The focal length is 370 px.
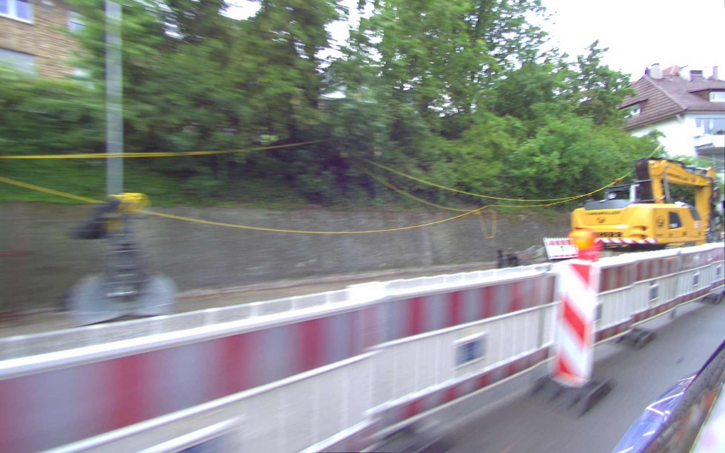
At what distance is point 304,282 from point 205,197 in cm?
346

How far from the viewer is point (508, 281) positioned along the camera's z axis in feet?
38.4

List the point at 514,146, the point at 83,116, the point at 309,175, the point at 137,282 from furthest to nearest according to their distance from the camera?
the point at 514,146 > the point at 309,175 > the point at 83,116 > the point at 137,282

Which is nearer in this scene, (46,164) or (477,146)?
(46,164)

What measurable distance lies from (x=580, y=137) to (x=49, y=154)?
68.0 feet

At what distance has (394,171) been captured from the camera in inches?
533

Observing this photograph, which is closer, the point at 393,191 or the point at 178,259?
the point at 178,259

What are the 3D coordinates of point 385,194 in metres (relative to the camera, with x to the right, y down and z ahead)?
(0.99, -0.95, 13.50)

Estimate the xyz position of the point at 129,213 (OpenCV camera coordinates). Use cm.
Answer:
(-428, -15, 704)

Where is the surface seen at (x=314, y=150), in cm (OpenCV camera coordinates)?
(-133, -213, 1160)

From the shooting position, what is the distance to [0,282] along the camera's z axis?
6809 mm

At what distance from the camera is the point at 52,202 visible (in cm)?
755

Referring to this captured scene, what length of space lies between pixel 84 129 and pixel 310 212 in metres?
5.75

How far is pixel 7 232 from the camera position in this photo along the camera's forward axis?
23.0 ft

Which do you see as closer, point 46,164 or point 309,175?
point 46,164

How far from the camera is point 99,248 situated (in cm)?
790

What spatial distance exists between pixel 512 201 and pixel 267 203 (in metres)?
11.7

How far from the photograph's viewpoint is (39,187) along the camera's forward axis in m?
7.54

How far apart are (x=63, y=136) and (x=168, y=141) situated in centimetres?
217

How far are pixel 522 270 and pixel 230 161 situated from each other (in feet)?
31.8

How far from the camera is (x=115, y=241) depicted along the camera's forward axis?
6.69m

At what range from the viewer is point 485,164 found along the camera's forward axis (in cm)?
1530

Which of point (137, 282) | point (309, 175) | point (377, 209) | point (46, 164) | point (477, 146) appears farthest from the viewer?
point (477, 146)
